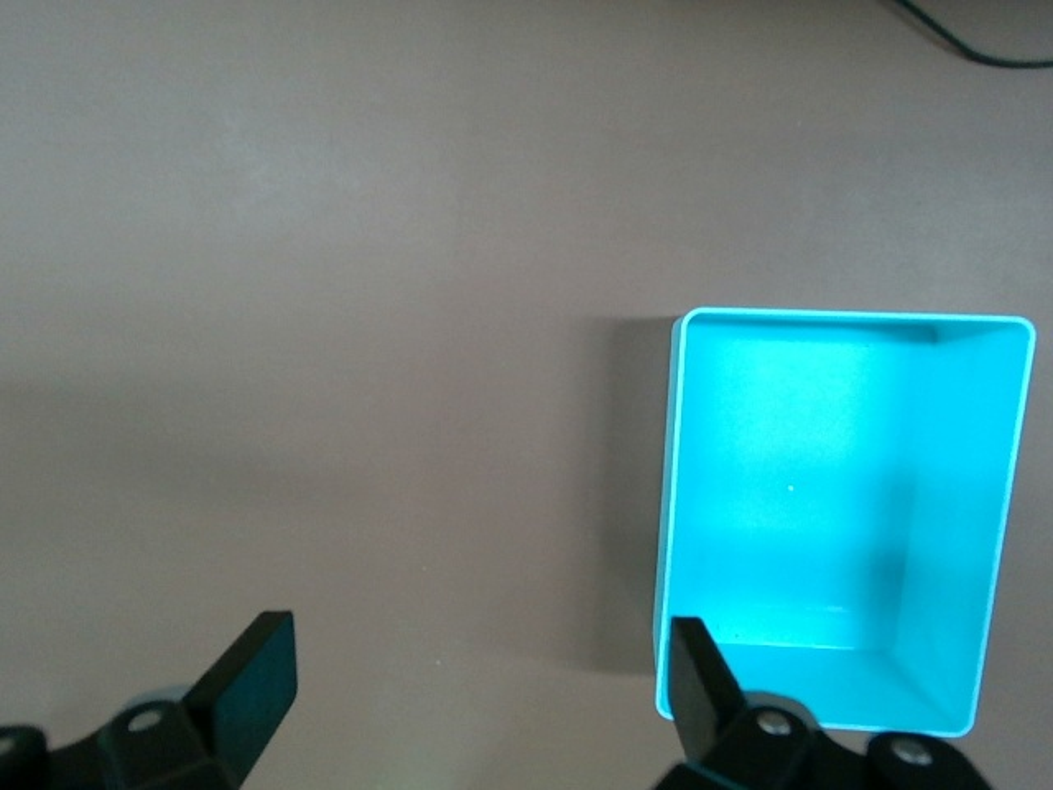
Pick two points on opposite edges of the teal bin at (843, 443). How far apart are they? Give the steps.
Physical size: about 23.8 cm
Edges: (663, 505), (1005, 528)
Size in the image = sqrt((1005 - 663)^2 + (528 - 505)^2) = 343 px
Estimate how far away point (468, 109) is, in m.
0.528
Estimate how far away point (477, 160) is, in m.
0.534
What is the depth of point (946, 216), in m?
0.516
